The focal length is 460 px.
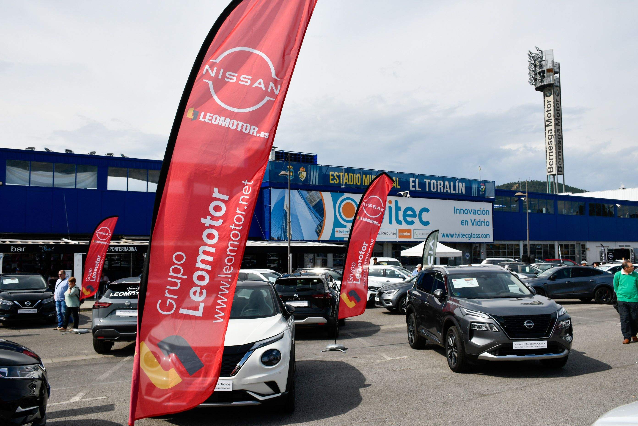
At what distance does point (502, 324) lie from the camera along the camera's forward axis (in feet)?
22.9

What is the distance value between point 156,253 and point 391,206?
124 ft

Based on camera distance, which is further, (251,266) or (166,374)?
(251,266)

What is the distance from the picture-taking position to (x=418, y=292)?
984 cm

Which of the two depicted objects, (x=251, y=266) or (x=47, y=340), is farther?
(x=251, y=266)

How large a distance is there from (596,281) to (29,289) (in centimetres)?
2124

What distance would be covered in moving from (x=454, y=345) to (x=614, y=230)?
64294mm

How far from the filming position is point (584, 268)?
19.0 metres

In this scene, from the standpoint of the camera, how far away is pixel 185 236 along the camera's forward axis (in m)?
4.09

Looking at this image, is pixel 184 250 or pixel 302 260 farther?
pixel 302 260

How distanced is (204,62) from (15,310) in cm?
1319

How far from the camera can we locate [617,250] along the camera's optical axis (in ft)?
171

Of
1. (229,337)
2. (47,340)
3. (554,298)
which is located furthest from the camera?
(554,298)

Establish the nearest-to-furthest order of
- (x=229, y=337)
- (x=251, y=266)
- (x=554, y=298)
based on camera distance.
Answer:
(x=229, y=337), (x=554, y=298), (x=251, y=266)

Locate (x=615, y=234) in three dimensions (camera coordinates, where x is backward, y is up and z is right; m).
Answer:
(-60.38, -2.86, 39.20)

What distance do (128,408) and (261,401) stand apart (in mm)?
1980

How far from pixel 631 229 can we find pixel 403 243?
40.0 m

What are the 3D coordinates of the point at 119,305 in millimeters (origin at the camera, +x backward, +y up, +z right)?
(-9344, -1896, -4075)

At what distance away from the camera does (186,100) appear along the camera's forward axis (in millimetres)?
4164

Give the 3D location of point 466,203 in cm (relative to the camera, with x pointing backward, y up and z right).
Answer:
(-4603, 94, 1490)

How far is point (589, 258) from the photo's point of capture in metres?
56.8

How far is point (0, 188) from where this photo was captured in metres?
27.9

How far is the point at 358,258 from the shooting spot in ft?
37.4
